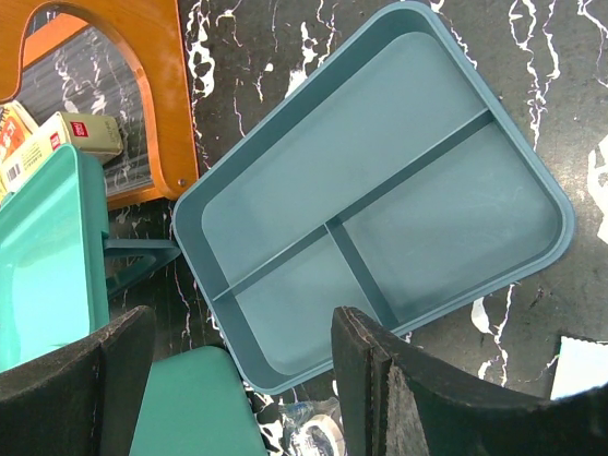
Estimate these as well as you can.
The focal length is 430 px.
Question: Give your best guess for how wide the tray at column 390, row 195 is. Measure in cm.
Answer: 21.3 centimetres or so.

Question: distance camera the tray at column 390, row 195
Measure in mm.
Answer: That's 258 millimetres.

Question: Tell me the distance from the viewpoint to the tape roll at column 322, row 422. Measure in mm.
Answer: 287 millimetres from the camera.

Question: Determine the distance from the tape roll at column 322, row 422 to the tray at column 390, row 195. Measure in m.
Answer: roughly 0.155 metres

